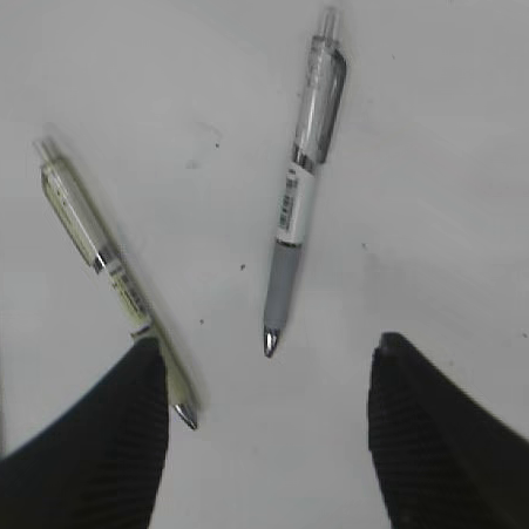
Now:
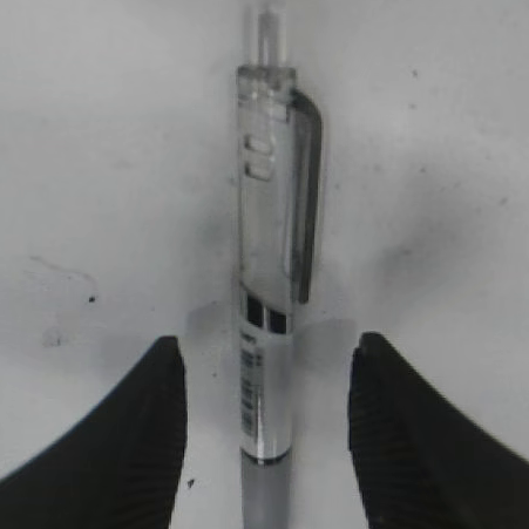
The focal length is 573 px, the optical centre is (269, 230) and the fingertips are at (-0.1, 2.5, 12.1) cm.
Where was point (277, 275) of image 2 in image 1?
[313, 141]
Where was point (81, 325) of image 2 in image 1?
[208, 158]
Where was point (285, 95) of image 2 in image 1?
[332, 51]
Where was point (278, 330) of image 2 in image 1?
[309, 170]
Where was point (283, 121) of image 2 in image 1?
[329, 63]
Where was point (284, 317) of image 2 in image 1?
[312, 164]
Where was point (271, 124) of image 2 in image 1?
[324, 64]
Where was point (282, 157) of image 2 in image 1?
[325, 80]
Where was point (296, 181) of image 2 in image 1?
[330, 95]
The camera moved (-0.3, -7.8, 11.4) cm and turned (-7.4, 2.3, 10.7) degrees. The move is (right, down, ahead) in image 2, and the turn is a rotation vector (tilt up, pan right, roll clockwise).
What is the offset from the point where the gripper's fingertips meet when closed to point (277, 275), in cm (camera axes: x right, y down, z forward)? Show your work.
Match in image 1: (313, 141)
Lens distortion: small
Without the rotation = (313, 141) rotated by (7.4, -2.3, -10.7) degrees = (266, 59)
Disparity in y = 59 - 275 = -216 px
Pixels from centre = 59 - 230 = -171 px
Depth = (focal length × move down - pixels from centre × move ahead) / disparity = (573 × (-7.8) - (-171) × 11.4) / (-216) = (-4469.4 - (-1949.4)) / (-216) = -2520 / (-216) = 11.7 cm
Right of the camera = (x - centre x) × depth / focal length = (277 - 269) × 11.7 / 573 = 0.2 cm
Down from the camera = (y - centre y) × depth / focal length = (275 - 230) × 11.7 / 573 = 0.9 cm
Offset = (right, down, depth) - fingertips = (0.2, 0.9, 11.7) - (-0.1, 2.5, 12.1) = (0.3, -1.6, -0.4) cm
Would the fingertips close on that exact spot? maybe
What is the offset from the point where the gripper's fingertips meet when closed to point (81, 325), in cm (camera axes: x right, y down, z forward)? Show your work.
Match in image 1: (208, 158)
Lens distortion: small
Without the rotation = (208, 158) rotated by (7.4, -2.3, -10.7) degrees = (163, 96)
Disparity in y = 96 - 325 = -229 px
Pixels from centre = 96 - 230 = -134 px
Depth = (focal length × move down - pixels from centre × move ahead) / disparity = (573 × (-7.8) - (-134) × 11.4) / (-229) = (-4469.4 - (-1527.6)) / (-229) = -2941.8 / (-229) = 12.8 cm
Right of the camera = (x - centre x) × depth / focal length = (81 - 269) × 12.8 / 573 = -4.2 cm
Down from the camera = (y - centre y) × depth / focal length = (325 - 230) × 12.8 / 573 = 2.1 cm
Offset = (right, down, depth) - fingertips = (-4.2, 2.1, 12.8) - (-0.1, 2.5, 12.1) = (-4.1, -0.4, 0.7) cm
Would the fingertips close on that exact spot? maybe
